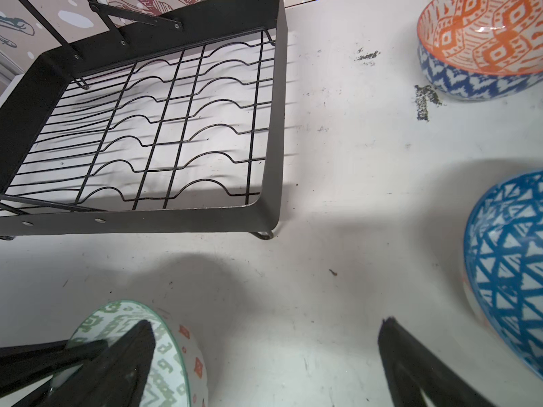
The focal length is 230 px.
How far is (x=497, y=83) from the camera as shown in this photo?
0.175m

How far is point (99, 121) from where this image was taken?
1.096 feet

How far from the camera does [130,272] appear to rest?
0.789 feet

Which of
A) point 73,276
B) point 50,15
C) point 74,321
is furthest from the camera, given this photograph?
point 50,15

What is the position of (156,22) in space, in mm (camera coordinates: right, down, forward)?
(-160, -236, 311)

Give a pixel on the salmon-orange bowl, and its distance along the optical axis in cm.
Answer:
(492,35), 22.6 cm

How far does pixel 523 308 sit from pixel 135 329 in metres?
0.225

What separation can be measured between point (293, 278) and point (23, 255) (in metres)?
0.349

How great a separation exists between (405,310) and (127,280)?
0.259 meters

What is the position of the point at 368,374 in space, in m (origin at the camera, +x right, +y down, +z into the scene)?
(0.068, 0.112, 0.163)

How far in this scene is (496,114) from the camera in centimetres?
21.5

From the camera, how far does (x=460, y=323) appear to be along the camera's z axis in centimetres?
16.4

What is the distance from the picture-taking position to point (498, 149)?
7.96 inches

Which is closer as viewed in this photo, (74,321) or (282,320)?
(282,320)

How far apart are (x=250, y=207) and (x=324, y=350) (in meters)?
0.116

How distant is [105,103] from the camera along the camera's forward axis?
34.1 centimetres

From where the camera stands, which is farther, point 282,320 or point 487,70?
point 487,70

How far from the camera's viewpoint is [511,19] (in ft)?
0.705

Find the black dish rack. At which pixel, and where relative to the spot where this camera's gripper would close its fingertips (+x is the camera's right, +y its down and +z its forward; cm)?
(274, 123), offset (0.5, -11.3, 9.8)
